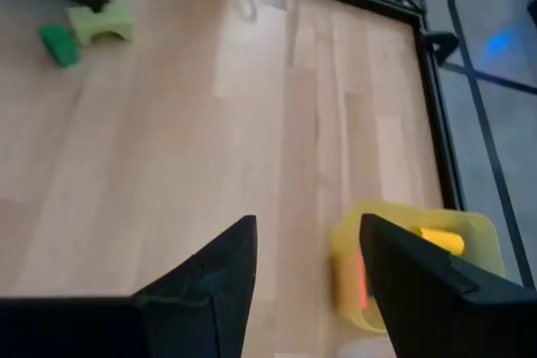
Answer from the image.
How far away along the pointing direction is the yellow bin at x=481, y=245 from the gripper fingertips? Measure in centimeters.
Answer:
24 cm
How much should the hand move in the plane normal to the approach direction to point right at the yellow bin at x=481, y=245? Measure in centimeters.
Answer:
right by 23 cm, down by 15 cm
